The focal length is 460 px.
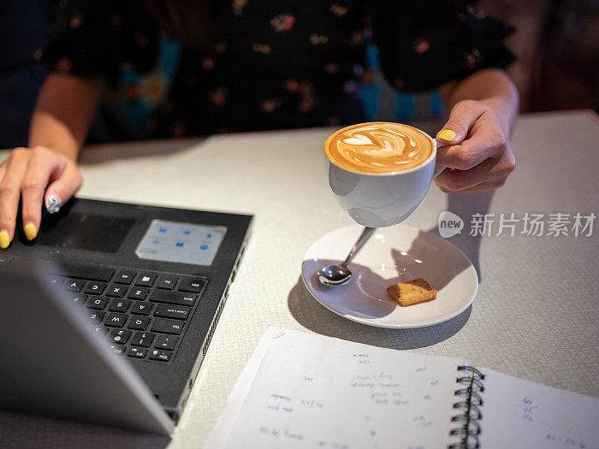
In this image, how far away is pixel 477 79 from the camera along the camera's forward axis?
84 centimetres

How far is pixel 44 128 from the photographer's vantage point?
912mm

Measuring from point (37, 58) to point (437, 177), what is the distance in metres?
0.92

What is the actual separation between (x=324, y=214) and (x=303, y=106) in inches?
20.2

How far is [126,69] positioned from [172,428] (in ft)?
3.45

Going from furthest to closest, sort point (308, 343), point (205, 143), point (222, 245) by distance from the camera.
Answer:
point (205, 143), point (222, 245), point (308, 343)

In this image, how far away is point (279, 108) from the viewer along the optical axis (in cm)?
120

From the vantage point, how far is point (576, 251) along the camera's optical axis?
0.68 metres

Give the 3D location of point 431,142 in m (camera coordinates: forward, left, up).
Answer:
(0.53, -0.15, 0.09)

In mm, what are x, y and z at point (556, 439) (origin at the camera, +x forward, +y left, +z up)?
(425, -234, -196)

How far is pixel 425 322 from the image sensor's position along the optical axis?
1.67ft

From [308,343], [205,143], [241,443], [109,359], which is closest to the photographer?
[109,359]

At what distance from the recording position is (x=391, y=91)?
1.35 metres

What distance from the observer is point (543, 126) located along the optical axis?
1.02 metres

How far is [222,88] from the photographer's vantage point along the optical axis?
3.90 ft

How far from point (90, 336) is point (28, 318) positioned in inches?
1.9

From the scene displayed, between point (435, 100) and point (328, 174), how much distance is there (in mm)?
1015

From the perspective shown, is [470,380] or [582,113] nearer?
[470,380]

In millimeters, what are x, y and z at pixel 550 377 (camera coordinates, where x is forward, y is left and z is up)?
(495, -266, -163)

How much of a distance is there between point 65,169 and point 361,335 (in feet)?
1.89

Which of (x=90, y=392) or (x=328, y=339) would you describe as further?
(x=328, y=339)

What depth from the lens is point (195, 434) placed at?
440 mm
